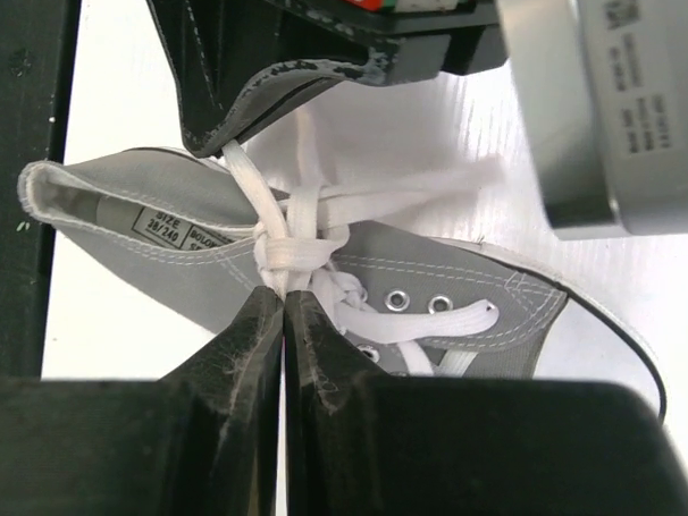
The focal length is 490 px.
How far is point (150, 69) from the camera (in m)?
0.244
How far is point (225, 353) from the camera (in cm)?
9.5
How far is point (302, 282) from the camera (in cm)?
15.2
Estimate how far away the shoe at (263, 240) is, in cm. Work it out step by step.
Real size: about 20.1 cm
Edge pixels: (21, 202), (563, 287)
Size in the image = sqrt((563 - 21)^2 + (287 - 202)^2) = 549 px
Depth = focal length * real size / size in the image = 490 * 20.1 / 549 = 17.9 cm
